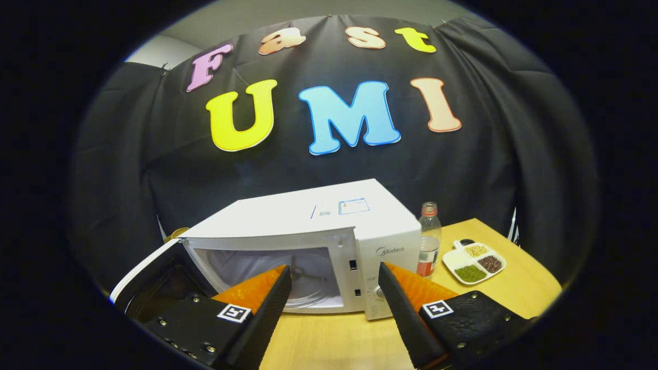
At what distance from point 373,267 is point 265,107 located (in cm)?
68.5

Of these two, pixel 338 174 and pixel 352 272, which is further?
pixel 338 174

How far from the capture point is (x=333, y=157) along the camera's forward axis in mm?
629

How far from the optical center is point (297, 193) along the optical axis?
0.44 meters

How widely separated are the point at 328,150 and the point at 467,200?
0.63 metres

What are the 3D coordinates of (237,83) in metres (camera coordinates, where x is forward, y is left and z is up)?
(0.588, 0.404, 0.517)

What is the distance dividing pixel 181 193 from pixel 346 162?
0.74m

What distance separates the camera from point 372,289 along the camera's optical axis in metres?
0.20

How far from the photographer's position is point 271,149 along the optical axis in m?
0.63

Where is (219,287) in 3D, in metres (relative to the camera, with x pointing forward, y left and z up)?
(0.252, 0.226, -0.231)

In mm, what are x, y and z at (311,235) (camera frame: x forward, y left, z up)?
(212, 22, -71)

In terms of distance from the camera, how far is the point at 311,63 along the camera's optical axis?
58.0 centimetres

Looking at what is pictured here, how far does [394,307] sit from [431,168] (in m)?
0.65

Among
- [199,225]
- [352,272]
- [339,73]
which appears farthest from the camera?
[339,73]

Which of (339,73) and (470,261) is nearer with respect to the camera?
(470,261)

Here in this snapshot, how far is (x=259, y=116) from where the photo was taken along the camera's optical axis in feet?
1.99

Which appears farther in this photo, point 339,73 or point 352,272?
point 339,73

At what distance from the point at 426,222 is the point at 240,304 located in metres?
0.33

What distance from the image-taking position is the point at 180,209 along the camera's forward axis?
0.59m

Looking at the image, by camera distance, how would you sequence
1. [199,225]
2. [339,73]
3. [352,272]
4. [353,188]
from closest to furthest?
[352,272], [199,225], [353,188], [339,73]

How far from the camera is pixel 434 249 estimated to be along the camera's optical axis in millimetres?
287

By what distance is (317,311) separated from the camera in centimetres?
25.4

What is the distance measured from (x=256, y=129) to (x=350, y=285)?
2.116 ft
